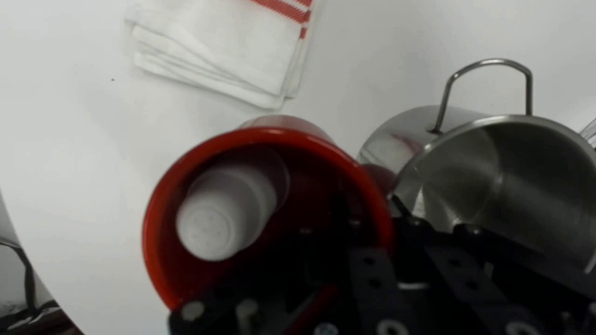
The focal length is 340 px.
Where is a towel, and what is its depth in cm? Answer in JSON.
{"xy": [233, 47], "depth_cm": 30.7}
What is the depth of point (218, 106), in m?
0.345
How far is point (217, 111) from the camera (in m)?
0.347
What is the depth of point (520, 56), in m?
0.325
